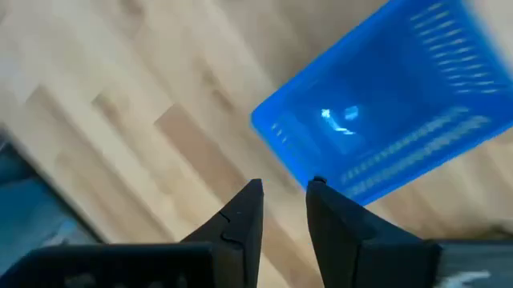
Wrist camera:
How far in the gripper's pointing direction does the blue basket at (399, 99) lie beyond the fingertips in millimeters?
Around 136 mm
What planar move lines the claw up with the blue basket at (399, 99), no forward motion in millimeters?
Right: 114 mm, up: 12 mm
